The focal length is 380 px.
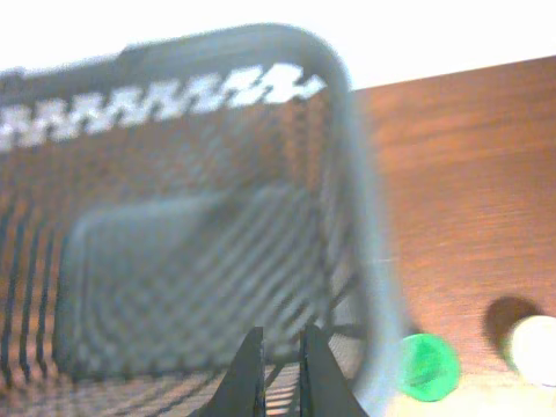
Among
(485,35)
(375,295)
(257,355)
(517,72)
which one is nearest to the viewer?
(257,355)

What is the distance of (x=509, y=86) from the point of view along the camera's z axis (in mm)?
544

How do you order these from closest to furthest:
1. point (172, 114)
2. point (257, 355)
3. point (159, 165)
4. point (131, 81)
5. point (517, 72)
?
1. point (257, 355)
2. point (131, 81)
3. point (172, 114)
4. point (159, 165)
5. point (517, 72)

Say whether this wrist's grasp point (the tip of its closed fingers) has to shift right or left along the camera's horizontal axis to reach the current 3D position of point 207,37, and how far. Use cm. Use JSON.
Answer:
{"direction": "left", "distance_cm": 5.9}

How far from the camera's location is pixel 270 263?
0.49 meters

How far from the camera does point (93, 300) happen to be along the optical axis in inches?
20.03

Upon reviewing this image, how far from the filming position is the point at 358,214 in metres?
0.23

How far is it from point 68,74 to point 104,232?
0.28 m

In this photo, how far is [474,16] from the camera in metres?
0.47

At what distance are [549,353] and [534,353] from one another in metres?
0.01

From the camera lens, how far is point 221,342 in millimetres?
465

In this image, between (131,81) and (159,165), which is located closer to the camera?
(131,81)

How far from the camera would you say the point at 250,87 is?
32.9cm

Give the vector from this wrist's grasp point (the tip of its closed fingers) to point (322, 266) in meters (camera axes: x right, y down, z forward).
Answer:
(0.054, 0.039, 0.379)

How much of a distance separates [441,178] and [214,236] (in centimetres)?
32.3

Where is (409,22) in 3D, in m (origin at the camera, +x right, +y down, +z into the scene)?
(0.166, -0.234, 0.465)

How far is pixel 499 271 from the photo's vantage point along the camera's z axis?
465 mm

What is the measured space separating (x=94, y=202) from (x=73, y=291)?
0.12 metres

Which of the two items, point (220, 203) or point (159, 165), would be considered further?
point (220, 203)

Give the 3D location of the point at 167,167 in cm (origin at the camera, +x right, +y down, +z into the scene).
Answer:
(-13.2, -4.9, 45.4)

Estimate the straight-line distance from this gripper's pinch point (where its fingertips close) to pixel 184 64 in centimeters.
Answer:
27.2

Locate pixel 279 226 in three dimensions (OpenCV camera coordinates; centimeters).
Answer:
(0.3, 2.4, 50.0)

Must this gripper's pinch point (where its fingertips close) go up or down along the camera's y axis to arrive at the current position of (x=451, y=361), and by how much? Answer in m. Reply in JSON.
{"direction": "down", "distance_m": 0.119}

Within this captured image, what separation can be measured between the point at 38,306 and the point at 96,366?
0.10 meters

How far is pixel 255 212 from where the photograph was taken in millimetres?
512

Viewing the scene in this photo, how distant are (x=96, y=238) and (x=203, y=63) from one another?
1.132 ft
